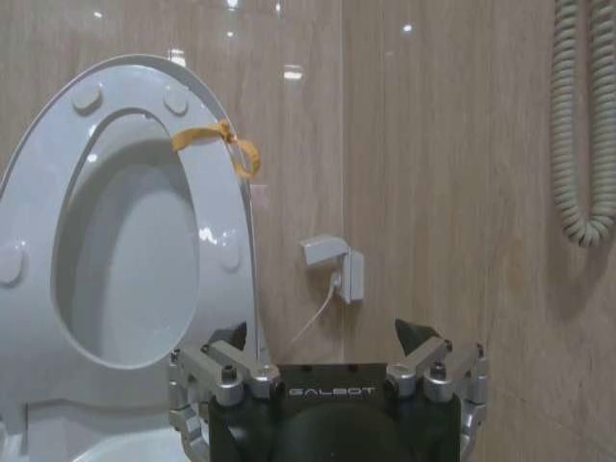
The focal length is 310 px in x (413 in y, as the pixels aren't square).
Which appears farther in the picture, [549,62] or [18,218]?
[18,218]

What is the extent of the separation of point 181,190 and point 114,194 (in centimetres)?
10.8

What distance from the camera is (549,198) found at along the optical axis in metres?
0.354

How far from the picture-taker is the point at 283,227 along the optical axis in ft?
2.850

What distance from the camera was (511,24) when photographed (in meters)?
0.399

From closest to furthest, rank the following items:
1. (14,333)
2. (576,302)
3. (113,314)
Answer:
(576,302) < (14,333) < (113,314)

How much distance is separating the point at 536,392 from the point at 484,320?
0.094m

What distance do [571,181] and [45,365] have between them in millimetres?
666

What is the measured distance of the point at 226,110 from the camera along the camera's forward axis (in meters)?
0.845

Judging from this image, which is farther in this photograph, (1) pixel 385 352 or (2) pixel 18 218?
(1) pixel 385 352

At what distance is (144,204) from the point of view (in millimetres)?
556

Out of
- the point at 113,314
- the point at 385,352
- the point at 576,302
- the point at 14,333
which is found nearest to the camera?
the point at 576,302

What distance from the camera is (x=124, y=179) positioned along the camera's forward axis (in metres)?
0.542

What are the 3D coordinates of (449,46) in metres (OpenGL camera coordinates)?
(0.223, 0.234, -0.512)

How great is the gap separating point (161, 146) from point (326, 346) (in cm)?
55.9

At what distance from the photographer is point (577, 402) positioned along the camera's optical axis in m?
0.330

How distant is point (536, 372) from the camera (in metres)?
0.373

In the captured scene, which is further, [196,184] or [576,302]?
[196,184]

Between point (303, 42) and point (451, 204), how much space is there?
596 millimetres

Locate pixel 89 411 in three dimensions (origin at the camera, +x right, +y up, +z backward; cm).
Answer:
(-33.4, -19.5, -45.7)

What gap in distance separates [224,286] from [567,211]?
0.423 m

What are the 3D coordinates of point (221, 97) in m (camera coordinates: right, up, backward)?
(-0.249, 0.282, -0.843)

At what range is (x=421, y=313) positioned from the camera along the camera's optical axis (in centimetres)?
60.4
